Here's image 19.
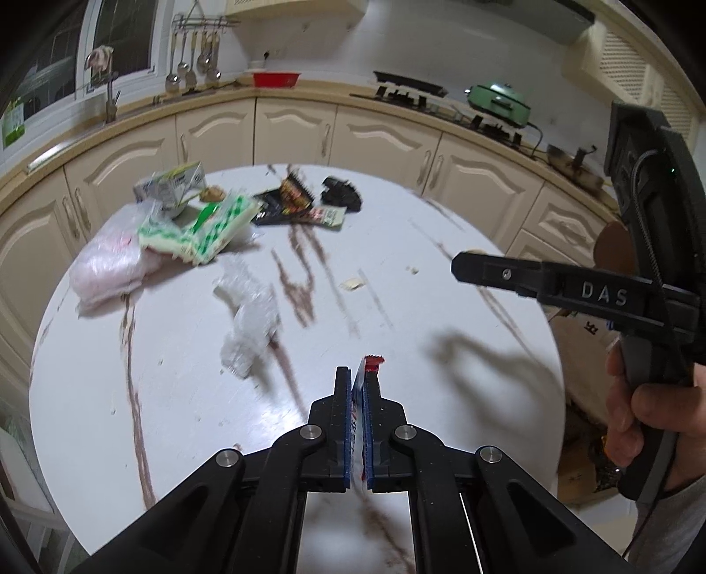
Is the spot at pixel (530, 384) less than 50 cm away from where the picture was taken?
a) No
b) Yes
b
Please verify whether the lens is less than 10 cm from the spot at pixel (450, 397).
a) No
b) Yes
a
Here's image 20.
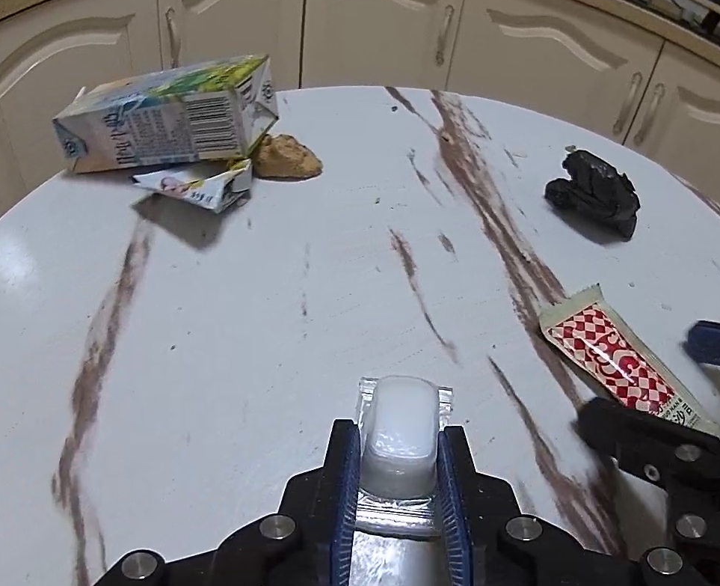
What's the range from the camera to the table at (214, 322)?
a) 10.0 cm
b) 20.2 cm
b
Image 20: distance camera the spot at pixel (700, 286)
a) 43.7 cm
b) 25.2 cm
b
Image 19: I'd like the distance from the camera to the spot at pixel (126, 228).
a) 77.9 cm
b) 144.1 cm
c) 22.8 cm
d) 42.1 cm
c
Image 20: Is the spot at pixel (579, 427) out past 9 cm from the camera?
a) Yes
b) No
a
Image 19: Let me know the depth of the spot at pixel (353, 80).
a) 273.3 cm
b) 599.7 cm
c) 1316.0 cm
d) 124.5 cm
d
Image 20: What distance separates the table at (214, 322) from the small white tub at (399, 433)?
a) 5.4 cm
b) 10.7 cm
b
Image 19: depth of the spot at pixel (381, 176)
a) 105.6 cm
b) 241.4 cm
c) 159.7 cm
a
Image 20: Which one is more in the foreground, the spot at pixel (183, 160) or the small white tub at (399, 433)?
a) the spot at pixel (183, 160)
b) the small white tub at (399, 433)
b
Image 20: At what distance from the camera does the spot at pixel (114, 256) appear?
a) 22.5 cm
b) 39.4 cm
a
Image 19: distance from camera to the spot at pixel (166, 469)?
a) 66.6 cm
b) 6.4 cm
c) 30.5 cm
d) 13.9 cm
d
